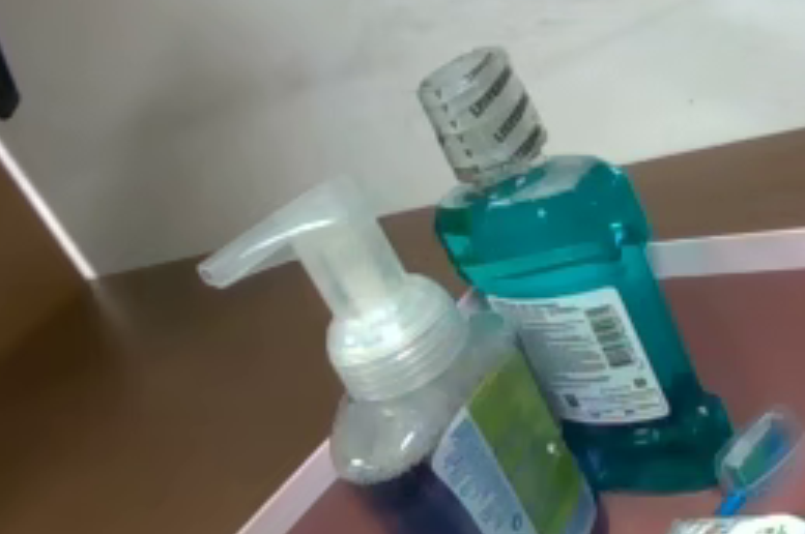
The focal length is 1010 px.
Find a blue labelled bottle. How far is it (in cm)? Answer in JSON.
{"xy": [542, 228], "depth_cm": 32.7}
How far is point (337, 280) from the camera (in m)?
0.298
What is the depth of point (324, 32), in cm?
74.7
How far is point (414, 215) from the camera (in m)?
0.800
